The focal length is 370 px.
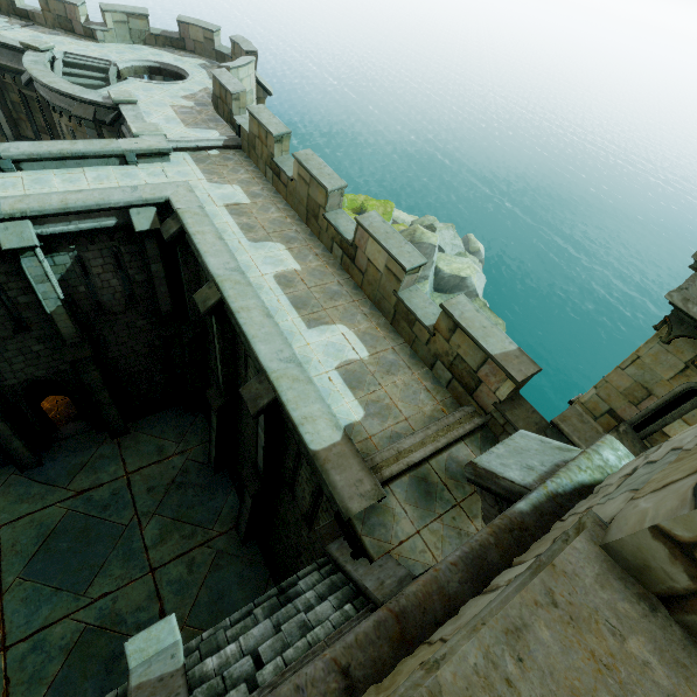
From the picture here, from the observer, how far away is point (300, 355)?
29.0 feet

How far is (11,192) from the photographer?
10.8 m

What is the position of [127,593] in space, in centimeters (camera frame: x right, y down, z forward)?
(-773, 857, 1314)

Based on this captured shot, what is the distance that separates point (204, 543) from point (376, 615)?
15.6m

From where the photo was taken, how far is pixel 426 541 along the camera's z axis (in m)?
6.45

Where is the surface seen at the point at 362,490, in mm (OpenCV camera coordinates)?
(238, 2434, 6438)

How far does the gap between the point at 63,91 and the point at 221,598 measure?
2048cm

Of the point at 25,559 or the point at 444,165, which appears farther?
the point at 444,165

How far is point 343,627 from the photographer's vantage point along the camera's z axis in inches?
225

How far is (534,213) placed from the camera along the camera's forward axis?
78355mm

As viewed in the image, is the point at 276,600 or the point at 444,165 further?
the point at 444,165

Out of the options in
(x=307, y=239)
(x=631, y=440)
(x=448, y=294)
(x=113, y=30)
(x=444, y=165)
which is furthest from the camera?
(x=444, y=165)

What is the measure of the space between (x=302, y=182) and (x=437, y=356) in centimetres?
718

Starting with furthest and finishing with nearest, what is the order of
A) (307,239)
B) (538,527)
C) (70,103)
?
(70,103)
(307,239)
(538,527)

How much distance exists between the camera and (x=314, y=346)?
9.13 m

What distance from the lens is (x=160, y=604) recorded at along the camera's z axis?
13131mm

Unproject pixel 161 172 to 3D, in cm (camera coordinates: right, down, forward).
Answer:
(-656, -620, 1300)

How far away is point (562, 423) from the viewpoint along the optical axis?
6696 mm

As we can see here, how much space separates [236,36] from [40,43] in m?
9.00

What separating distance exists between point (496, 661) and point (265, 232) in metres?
12.1

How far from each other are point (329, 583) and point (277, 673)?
5.36 feet

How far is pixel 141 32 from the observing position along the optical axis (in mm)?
20155

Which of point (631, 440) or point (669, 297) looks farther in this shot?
point (631, 440)
